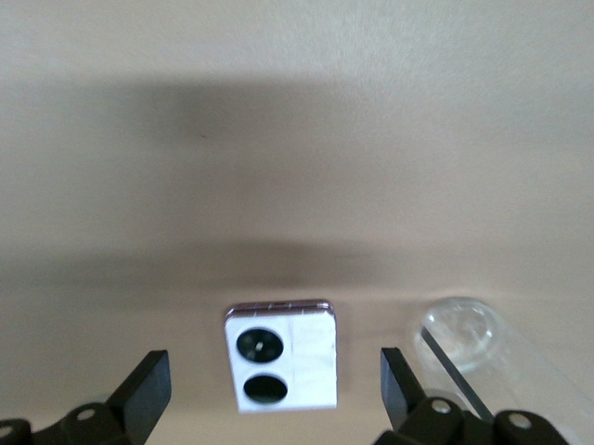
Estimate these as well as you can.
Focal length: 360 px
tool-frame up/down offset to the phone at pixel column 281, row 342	down 1.2 inches
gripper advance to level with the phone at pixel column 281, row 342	3.0 inches
